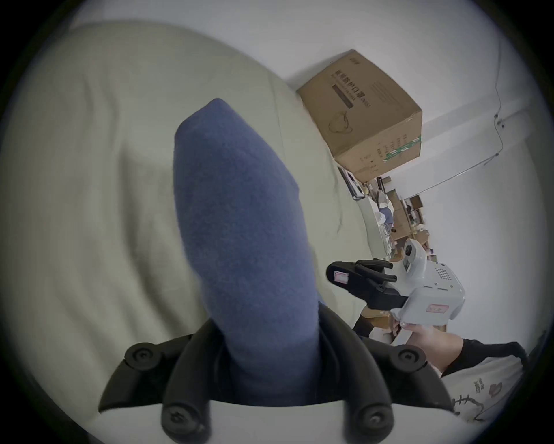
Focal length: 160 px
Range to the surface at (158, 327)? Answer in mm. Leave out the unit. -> 100
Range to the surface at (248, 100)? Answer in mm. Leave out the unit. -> 337
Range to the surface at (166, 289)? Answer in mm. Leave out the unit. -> 119
